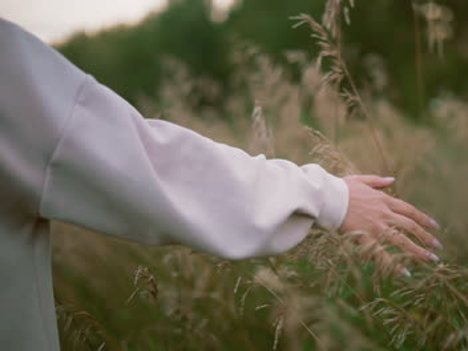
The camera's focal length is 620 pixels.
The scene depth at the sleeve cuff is 92.2 cm.
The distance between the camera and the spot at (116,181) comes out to 82.1 cm.
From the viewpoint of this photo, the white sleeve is 86.9 cm away.
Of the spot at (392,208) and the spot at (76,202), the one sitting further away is the spot at (392,208).
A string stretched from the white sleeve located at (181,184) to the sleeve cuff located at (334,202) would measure 22.3 cm.
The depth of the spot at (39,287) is 90.0 cm.
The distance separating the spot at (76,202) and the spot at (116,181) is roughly 6.3 cm.
